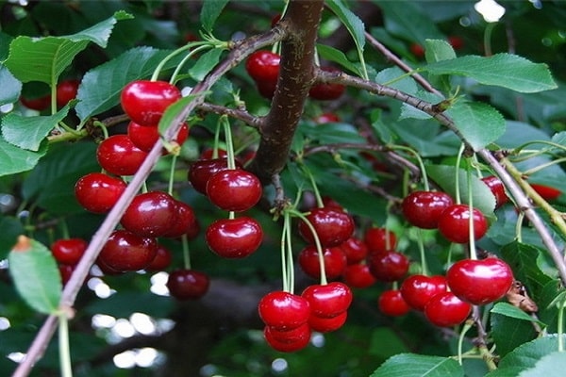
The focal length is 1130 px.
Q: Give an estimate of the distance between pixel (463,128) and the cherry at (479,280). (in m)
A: I get 0.052 m.
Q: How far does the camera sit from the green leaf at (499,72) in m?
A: About 0.396 m.
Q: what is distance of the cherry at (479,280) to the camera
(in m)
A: Approximately 0.386 m.
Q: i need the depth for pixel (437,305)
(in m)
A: Roughly 0.434 m from the viewpoint.
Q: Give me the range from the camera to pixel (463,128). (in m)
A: Pixel (463,128) sits about 0.384 m away.
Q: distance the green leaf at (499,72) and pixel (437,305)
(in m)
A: That's roughly 0.095 m.
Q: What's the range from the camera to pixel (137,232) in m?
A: I'd say 0.401 m.
